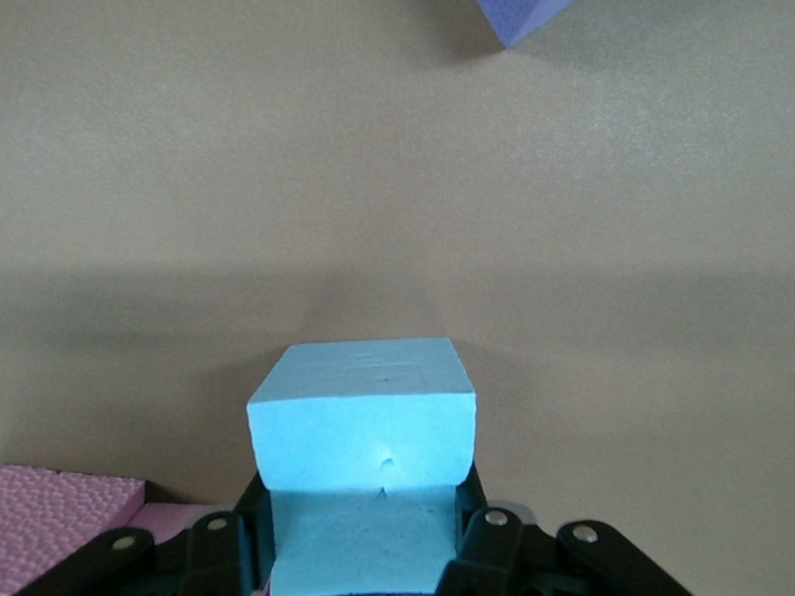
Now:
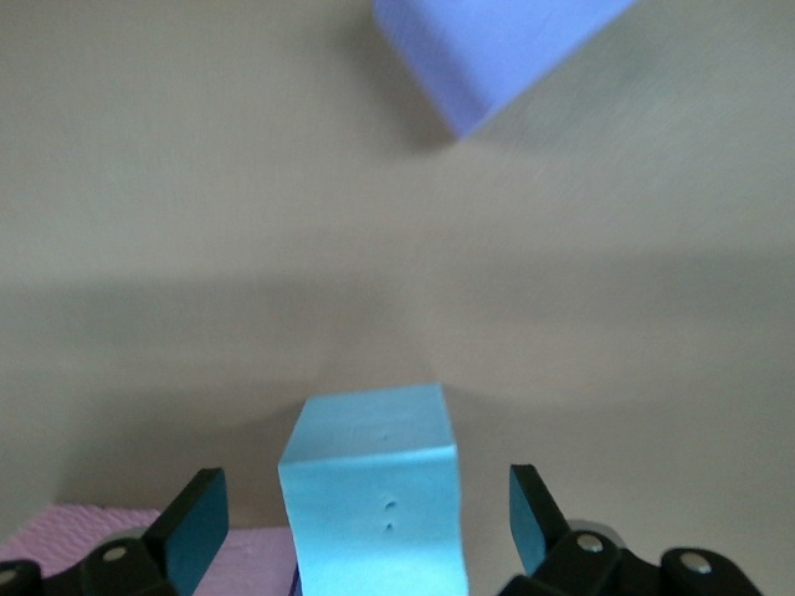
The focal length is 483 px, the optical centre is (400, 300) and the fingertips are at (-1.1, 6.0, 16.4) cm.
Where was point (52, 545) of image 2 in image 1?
out of view
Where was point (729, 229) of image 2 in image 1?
out of view
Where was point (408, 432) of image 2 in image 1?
[413, 376]
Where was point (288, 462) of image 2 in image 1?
[261, 400]
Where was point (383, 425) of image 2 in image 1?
[383, 369]
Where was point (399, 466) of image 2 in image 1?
[402, 406]
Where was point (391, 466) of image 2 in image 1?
[392, 406]
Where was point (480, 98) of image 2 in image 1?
out of view
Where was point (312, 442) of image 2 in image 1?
[293, 382]
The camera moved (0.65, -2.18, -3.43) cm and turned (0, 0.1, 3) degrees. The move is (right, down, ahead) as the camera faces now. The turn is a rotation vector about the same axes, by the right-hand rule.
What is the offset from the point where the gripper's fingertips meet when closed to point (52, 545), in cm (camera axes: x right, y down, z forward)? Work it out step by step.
In image 1: out of view, so can't triangulate
Depth ~ 21.9 cm
Right of the camera ~ -16.0 cm
Down from the camera ~ 11.3 cm
Offset = (right, down, depth) - fingertips = (-16.0, 11.3, 21.9) - (-1.1, 6.0, 16.4) = (-14.9, 5.3, 5.5) cm
Is that point where the fingertips would close? no
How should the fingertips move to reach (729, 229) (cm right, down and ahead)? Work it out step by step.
In image 1: out of view, so can't triangulate
Depth ~ 20.6 cm
Right of the camera ~ 14.2 cm
Down from the camera ~ -3.1 cm
Offset = (right, down, depth) - fingertips = (14.2, -3.1, 20.6) - (-1.1, 6.0, 16.4) = (15.3, -9.1, 4.2) cm
Is that point where the fingertips would close? no
